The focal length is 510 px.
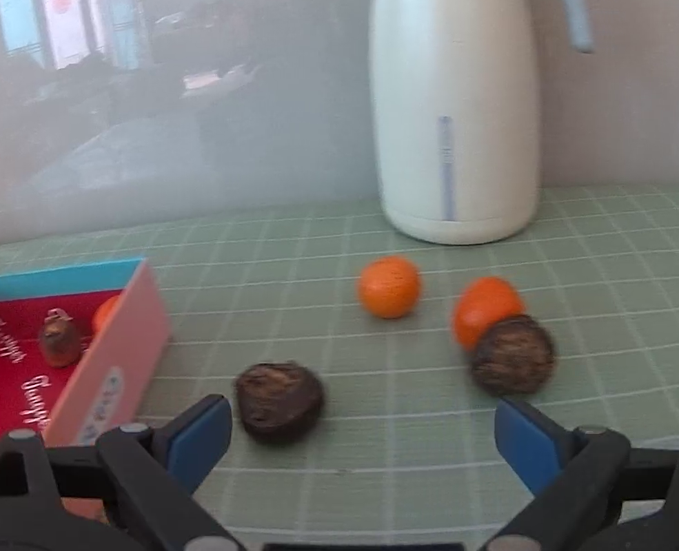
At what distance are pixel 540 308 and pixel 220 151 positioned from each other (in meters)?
0.350

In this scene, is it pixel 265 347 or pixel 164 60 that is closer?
pixel 265 347

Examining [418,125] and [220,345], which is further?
[418,125]

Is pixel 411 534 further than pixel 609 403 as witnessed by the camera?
No

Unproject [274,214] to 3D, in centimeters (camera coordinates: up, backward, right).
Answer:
(5.8, -48.5, -6.2)

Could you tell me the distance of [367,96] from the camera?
46.2 cm

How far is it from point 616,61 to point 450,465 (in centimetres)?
40.9

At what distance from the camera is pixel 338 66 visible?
1.478 feet

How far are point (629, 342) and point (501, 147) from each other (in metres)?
0.164

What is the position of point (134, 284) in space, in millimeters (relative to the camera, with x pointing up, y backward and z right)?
(-5, -285, -121)

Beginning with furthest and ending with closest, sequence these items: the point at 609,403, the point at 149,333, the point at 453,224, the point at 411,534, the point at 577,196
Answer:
the point at 577,196
the point at 453,224
the point at 149,333
the point at 609,403
the point at 411,534

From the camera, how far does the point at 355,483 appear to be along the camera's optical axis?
0.715 ft

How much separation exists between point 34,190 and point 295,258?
14.96 inches

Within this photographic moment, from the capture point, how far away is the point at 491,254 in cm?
36.9

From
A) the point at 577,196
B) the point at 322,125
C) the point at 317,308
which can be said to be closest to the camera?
the point at 317,308

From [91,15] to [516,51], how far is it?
0.418 metres

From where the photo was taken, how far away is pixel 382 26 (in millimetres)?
337

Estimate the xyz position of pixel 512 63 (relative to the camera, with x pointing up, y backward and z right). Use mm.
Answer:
(149, -322, 119)

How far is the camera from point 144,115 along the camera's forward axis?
0.492m

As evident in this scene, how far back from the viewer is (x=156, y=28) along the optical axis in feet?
1.463

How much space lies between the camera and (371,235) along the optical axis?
42.3 centimetres

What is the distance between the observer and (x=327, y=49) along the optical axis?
0.443 metres

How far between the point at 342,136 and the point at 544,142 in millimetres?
198
